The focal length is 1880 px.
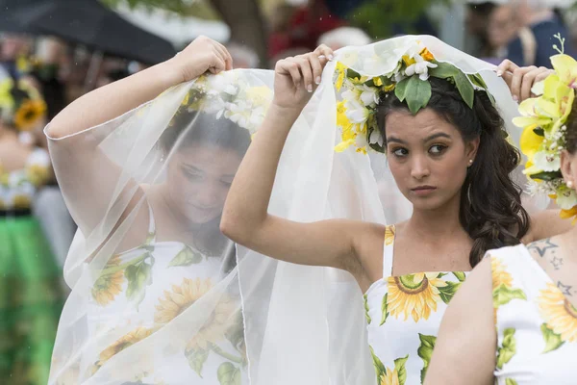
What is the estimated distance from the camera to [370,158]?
5.87m

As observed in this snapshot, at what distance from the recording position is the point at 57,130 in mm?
5571

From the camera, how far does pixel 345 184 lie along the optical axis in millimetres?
5816

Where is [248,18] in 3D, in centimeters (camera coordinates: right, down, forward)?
(-30, -129, 1402)

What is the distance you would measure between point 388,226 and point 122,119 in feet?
2.88

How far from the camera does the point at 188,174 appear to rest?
5756 mm

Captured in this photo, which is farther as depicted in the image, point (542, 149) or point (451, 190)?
point (451, 190)

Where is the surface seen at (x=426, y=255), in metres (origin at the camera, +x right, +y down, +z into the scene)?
(0.38, 0.18, 5.25)

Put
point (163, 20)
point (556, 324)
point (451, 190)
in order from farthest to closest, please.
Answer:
point (163, 20), point (451, 190), point (556, 324)

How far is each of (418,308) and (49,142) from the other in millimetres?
1300

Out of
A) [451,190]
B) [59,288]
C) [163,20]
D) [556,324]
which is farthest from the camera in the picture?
[163,20]

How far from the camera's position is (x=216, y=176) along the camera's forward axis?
5.77 meters

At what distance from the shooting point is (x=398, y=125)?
16.9ft

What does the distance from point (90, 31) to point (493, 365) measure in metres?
10.3

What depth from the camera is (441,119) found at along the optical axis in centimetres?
510

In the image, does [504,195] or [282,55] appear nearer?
[504,195]

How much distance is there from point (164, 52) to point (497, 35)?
3.28 m

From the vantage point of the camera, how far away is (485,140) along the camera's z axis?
5.34m

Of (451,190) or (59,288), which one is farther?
(59,288)

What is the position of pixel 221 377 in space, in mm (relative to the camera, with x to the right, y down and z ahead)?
(-199, 551, 5613)

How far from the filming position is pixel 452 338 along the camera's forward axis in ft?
12.2

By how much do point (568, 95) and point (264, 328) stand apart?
71.7 inches

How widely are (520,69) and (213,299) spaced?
1.20 metres
